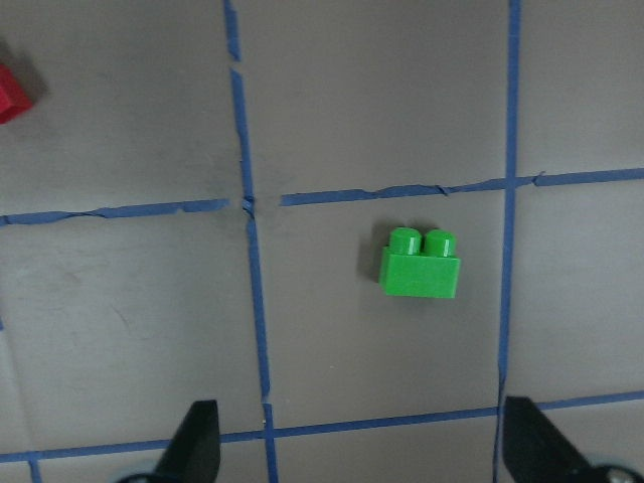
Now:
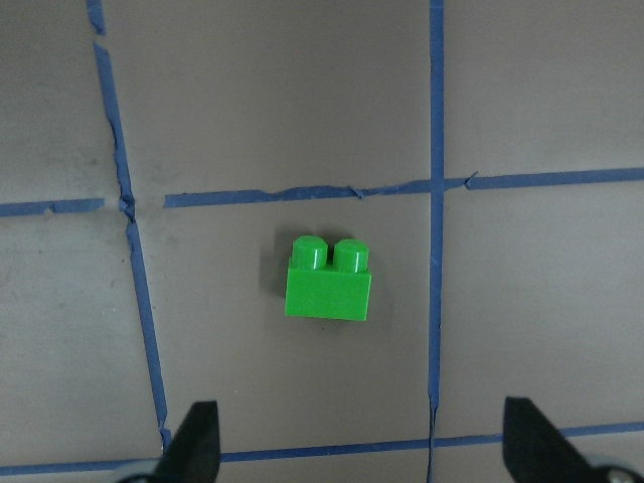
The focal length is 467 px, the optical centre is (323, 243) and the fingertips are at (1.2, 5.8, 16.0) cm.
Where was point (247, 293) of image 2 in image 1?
[346, 278]
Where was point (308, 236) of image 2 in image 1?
[402, 228]
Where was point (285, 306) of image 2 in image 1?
[385, 286]
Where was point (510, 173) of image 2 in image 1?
[571, 172]
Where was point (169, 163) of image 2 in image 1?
[286, 168]
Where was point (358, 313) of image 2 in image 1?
[448, 291]
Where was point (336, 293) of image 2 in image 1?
[430, 275]
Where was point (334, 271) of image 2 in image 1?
[427, 256]
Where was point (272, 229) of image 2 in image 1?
[370, 223]
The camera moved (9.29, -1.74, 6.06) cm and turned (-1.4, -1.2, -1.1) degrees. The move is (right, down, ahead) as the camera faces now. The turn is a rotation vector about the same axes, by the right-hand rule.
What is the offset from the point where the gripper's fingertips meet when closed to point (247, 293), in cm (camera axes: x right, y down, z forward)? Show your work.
In image 1: (346, 278)
Lens distortion: small
Without the rotation = (346, 278) rotated by (1.4, 1.2, 1.1) degrees = (355, 267)
Shift in x = 355 - 247 = 108 px
Pixels from centre = 355 - 323 = 32 px
Depth = (focal length * move right - pixels from centre * move ahead) / shift = (467 * 9.29 - 32 * 6.06) / 108 = (4338.43 - 193.92) / 108 = 4144.51 / 108 = 38.4 cm
Right of the camera = (x - centre x) * depth / focal length = (247 - 323) * 38.4 / 467 = -6.2 cm
Down from the camera = (y - centre y) * depth / focal length = (293 - 243) * 38.4 / 467 = 4.1 cm
From the fingertips = (right, down, depth) - fingertips = (-6.2, 4.1, 38.4) - (1.2, 5.8, 16.0) = (-7.4, -1.7, 22.4) cm
Would closing now pinch that exact spot? no
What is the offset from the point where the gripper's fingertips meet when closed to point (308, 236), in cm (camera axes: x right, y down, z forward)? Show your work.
In image 1: (402, 228)
Lens distortion: small
Without the rotation = (402, 228) rotated by (1.4, 1.2, 1.1) degrees = (413, 218)
Shift in x = 413 - 308 = 105 px
Pixels from centre = 413 - 323 = 90 px
Depth = (focal length * move right - pixels from centre * move ahead) / shift = (467 * 9.29 - 90 * 6.06) / 105 = (4338.43 - 545.4) / 105 = 3793.03 / 105 = 36.1 cm
Right of the camera = (x - centre x) * depth / focal length = (308 - 323) * 36.1 / 467 = -1.2 cm
Down from the camera = (y - centre y) * depth / focal length = (236 - 243) * 36.1 / 467 = -0.5 cm
From the fingertips = (right, down, depth) - fingertips = (-1.2, -0.5, 36.1) - (1.2, 5.8, 16.0) = (-2.4, -6.3, 20.1) cm
Would closing now pinch that exact spot? no
